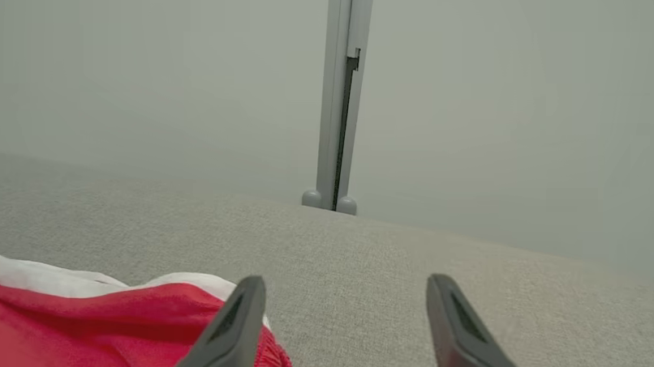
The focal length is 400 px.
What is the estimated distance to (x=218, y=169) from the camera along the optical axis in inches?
32.75

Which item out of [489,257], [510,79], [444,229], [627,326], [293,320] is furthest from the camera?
[444,229]

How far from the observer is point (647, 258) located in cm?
69.8

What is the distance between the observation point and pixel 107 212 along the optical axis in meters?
0.38

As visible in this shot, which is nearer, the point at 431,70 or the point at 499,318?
the point at 499,318

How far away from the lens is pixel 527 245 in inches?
29.19

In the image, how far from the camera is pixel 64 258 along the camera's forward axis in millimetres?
304

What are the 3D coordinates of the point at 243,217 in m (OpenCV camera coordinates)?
(-0.085, 0.036, 0.408)

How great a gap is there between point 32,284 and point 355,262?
0.746 ft

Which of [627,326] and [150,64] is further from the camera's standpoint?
[150,64]

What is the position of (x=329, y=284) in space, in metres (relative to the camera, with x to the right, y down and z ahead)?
(0.001, 0.080, 0.308)

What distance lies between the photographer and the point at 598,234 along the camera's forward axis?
0.70m

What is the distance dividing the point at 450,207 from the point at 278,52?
1.370 feet

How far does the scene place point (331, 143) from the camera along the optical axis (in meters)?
0.76

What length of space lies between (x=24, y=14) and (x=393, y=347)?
0.92 metres

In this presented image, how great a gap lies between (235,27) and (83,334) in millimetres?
613

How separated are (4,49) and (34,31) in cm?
9.6

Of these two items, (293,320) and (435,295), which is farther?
(293,320)

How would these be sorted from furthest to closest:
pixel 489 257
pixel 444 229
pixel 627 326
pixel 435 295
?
1. pixel 444 229
2. pixel 489 257
3. pixel 627 326
4. pixel 435 295

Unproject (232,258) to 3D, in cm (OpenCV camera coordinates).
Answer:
(-7.8, 6.3, 32.7)

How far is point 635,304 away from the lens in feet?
1.14

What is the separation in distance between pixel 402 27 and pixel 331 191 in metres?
0.32

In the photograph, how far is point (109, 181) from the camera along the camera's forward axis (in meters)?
0.47
